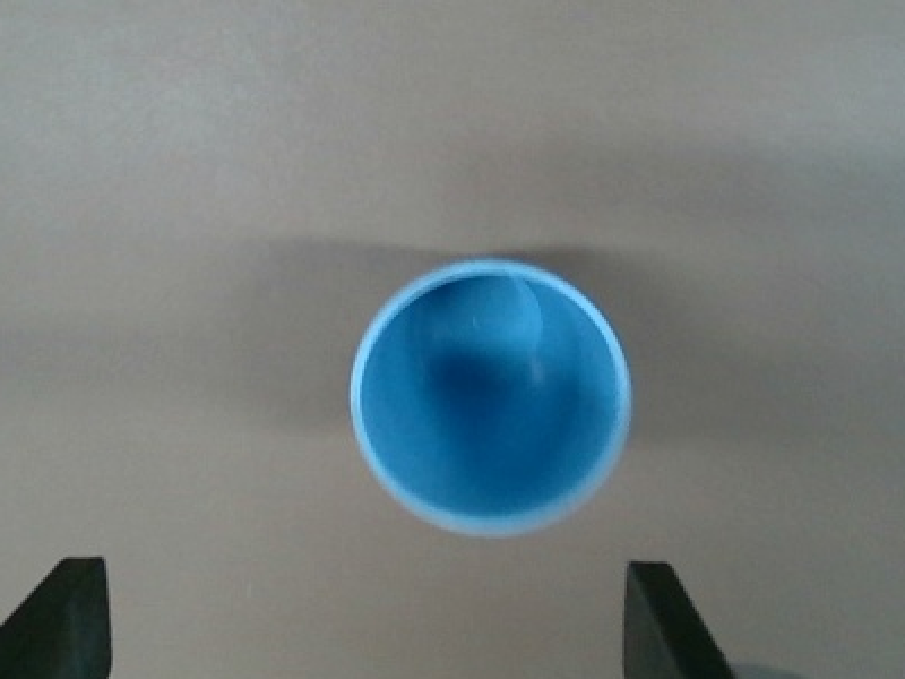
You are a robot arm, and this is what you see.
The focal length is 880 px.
L/R offset from the jaws to the cup: right 0.039 meters
forward distance from the fingertips along the gripper's axis to the cup: 0.196 meters
